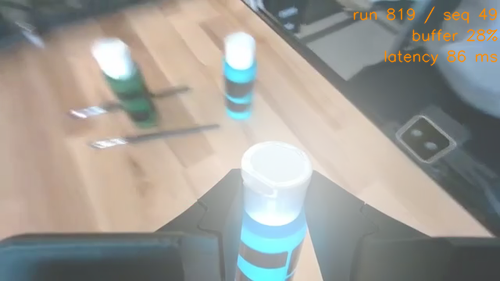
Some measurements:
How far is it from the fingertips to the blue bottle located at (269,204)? 17 millimeters.
